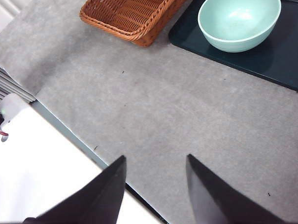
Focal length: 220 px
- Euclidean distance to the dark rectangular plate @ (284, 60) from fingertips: 312 mm
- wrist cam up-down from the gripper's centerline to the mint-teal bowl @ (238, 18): Up 78 mm
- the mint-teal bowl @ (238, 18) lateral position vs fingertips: Right 147 mm
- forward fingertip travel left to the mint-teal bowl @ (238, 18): 319 mm
